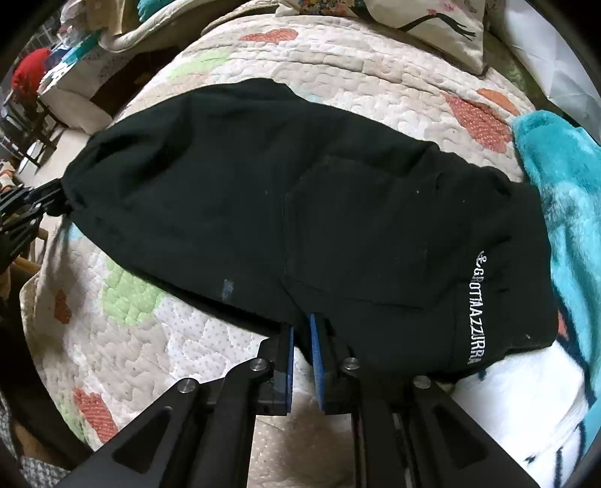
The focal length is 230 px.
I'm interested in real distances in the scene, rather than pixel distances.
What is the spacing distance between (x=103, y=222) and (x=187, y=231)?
0.339ft

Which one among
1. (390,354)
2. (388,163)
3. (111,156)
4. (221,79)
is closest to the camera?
(390,354)

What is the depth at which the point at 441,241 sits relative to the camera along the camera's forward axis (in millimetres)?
125

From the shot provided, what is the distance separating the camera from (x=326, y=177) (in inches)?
5.59

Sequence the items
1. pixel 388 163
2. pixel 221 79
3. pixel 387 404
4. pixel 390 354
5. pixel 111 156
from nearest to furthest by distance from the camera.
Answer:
1. pixel 387 404
2. pixel 390 354
3. pixel 388 163
4. pixel 111 156
5. pixel 221 79

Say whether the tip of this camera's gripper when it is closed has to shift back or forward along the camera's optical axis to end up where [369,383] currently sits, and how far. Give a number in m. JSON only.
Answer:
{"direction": "back", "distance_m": 0.066}

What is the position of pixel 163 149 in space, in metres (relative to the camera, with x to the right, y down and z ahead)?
(-0.110, -0.091, 0.153)

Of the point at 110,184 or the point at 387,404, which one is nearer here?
the point at 387,404

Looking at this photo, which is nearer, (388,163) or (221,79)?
(388,163)

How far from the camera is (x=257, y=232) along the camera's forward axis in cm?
14.3

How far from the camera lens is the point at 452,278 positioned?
12.2 centimetres

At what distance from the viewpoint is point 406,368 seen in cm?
11.3

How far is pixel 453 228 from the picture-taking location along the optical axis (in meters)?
0.12

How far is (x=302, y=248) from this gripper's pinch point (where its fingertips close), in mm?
43

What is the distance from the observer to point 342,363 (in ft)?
0.24

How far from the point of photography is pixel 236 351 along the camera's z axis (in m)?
0.14

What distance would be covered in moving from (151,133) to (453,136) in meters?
0.28

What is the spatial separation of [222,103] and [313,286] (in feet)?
0.53

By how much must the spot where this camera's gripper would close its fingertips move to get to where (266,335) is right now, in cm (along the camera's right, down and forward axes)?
(-2.1, 1.2, 1.3)

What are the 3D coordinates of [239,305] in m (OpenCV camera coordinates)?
(-0.034, 0.027, 0.132)

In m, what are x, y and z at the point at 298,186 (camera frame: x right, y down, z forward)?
(0.001, -0.047, 0.143)

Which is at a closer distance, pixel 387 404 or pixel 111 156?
pixel 387 404

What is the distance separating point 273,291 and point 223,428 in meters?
0.09

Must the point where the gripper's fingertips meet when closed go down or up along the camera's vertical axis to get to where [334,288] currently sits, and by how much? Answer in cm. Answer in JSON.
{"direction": "up", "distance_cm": 2.0}

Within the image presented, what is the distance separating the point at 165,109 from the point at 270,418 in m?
0.27

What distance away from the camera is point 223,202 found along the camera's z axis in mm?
149

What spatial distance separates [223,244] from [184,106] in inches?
5.35
